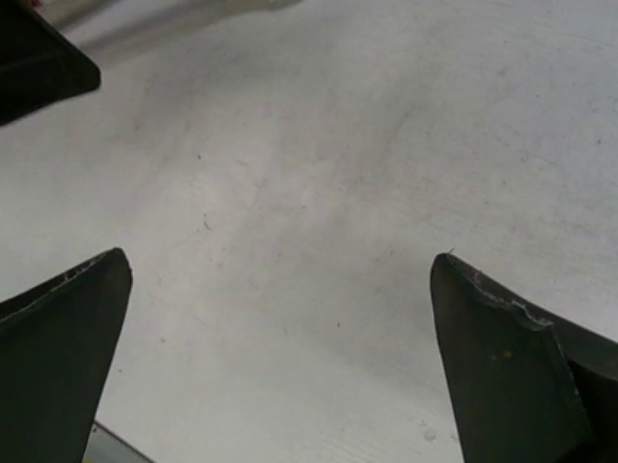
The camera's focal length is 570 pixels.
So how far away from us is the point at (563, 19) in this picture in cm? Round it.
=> 39 cm.
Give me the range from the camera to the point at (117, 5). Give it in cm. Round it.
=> 51 cm.
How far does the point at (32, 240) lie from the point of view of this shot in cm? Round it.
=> 46 cm.
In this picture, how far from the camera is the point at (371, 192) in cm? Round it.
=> 39 cm.
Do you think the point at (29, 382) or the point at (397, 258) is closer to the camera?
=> The point at (29, 382).
